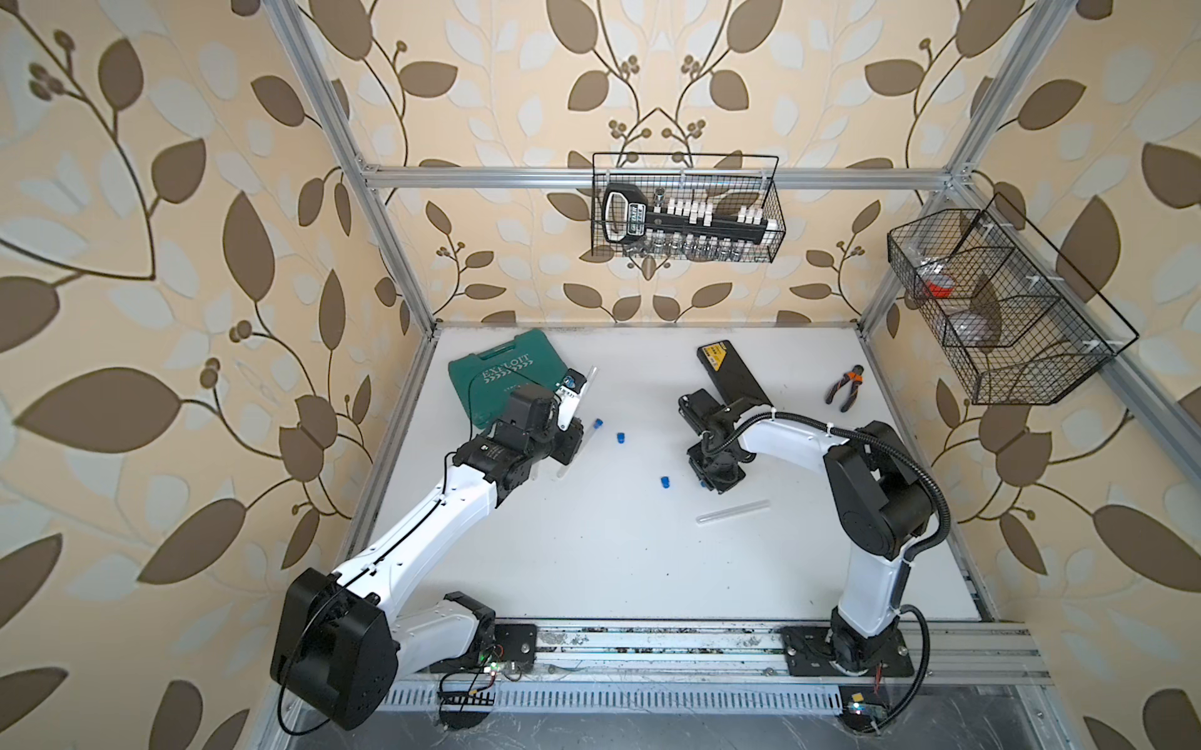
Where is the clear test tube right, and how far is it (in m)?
(764, 502), 0.925 m
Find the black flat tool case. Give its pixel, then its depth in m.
(728, 374), 1.100 m
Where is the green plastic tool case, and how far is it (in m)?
(486, 384), 1.050 m
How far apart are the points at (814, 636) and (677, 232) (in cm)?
74.8
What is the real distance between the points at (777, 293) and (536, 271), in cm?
61.7
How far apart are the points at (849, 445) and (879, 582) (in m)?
0.183
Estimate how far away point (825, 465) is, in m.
0.527
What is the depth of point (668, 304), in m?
1.214
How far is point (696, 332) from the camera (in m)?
1.216
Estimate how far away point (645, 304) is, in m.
1.214
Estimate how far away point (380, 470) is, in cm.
102.0
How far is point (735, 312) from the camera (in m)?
1.236
